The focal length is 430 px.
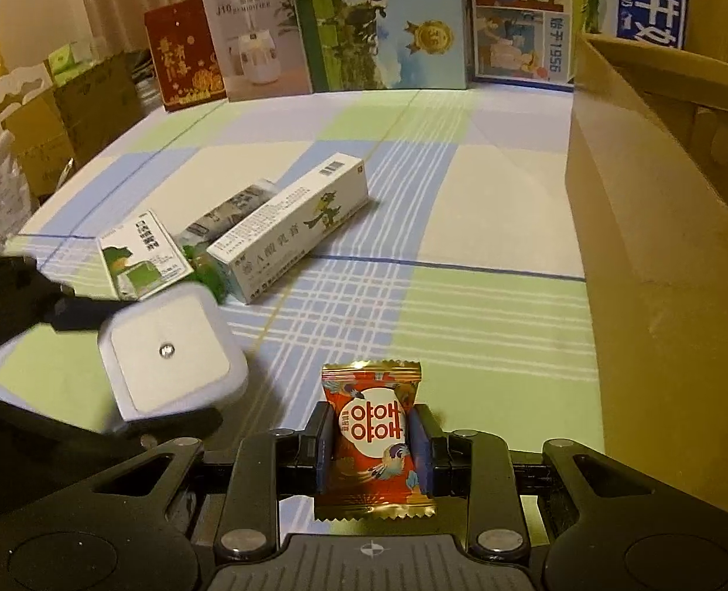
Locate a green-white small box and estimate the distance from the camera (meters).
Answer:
(147, 253), 0.282 meters

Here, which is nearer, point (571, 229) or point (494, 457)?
point (494, 457)

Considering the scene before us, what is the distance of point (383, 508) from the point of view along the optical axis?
4.67 inches

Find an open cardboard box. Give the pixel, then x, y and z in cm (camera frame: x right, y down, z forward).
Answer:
(666, 233), at (9.8, -2.1, 11.7)

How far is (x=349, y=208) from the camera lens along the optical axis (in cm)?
32.1

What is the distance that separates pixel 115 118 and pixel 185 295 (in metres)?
1.280

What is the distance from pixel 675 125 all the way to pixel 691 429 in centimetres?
27.9

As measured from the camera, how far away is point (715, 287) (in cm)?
8.3

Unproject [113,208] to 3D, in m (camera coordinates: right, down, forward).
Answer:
(-0.269, -0.095, 0.410)

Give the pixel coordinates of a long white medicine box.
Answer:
(294, 236)

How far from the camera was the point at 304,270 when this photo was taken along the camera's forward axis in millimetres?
293

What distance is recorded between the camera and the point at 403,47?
480 mm

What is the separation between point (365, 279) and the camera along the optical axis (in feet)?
0.911

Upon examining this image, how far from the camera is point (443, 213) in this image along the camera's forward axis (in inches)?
12.46

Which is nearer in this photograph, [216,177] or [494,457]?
[494,457]

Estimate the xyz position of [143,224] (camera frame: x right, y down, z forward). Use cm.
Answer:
(-17.4, -5.7, 31.3)

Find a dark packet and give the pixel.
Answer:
(232,212)

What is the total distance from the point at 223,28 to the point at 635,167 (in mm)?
559

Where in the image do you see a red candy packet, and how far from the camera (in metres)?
(373,432), 0.136 metres

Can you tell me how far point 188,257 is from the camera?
0.924 feet

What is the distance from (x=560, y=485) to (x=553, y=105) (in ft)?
1.639
